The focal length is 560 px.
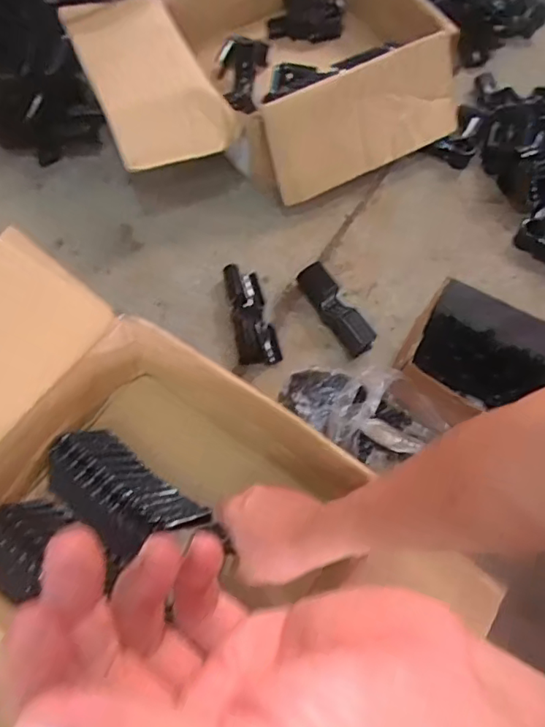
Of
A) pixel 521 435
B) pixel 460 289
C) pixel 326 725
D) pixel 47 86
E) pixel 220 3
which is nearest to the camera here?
pixel 326 725

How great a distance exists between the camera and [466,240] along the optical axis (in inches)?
31.64

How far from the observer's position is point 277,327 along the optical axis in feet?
2.37

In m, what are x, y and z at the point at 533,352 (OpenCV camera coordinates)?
(0.326, -0.014, 0.696)

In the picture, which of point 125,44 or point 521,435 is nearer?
point 521,435

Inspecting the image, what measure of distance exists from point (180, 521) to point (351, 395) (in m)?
0.23

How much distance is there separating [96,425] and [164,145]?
36.2cm

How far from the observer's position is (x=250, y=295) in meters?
0.72

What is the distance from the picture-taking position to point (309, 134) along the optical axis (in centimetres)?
74.5

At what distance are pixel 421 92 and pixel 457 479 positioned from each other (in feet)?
2.18

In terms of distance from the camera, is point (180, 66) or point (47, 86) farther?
point (47, 86)

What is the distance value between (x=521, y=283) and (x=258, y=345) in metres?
0.39

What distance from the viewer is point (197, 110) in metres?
0.73

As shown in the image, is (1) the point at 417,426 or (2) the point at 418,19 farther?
(2) the point at 418,19

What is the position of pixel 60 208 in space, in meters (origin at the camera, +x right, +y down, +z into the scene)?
(-0.303, -0.221, 0.798)

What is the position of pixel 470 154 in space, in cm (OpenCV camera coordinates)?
(30.1, -31.7, 85.0)

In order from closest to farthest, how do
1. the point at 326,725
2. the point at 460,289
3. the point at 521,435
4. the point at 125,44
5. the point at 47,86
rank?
the point at 326,725 < the point at 521,435 < the point at 460,289 < the point at 125,44 < the point at 47,86

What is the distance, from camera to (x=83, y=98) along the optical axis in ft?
2.79

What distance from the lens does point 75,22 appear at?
0.76 metres

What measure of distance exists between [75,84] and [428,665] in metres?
0.92

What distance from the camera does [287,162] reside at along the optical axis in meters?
0.76

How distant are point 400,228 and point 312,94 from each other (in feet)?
0.72

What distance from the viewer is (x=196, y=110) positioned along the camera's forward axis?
2.391ft
